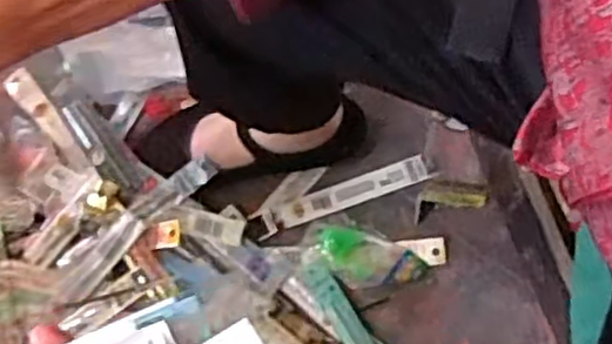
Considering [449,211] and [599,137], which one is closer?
[599,137]

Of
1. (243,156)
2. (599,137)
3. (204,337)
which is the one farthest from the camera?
(243,156)

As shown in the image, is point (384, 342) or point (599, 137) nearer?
point (599, 137)

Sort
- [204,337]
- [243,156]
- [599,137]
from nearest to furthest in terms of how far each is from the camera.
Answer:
[599,137] < [204,337] < [243,156]

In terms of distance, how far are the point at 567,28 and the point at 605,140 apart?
0.139 feet

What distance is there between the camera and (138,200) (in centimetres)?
77.7

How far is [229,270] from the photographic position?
76.1cm

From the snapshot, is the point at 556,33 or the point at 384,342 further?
the point at 384,342

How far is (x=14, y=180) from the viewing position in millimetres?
331

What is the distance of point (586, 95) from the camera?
0.921 ft

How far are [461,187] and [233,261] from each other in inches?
9.32

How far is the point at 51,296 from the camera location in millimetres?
771

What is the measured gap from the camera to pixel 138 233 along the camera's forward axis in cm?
76.2

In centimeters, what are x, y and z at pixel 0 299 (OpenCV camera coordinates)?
(-29.5, 12.5, 78.5)

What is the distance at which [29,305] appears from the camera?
77.7 cm

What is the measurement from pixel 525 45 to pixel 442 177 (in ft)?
1.28

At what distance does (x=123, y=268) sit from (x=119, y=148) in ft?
0.40

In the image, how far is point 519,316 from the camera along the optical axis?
74.1cm

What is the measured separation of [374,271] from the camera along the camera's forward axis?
75.7 centimetres

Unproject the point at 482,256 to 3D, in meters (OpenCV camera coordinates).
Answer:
(0.173, 0.083, 0.759)

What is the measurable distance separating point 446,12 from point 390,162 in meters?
0.41

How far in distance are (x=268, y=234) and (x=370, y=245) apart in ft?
0.33

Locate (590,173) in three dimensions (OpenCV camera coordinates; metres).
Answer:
(0.104, 0.000, 0.283)
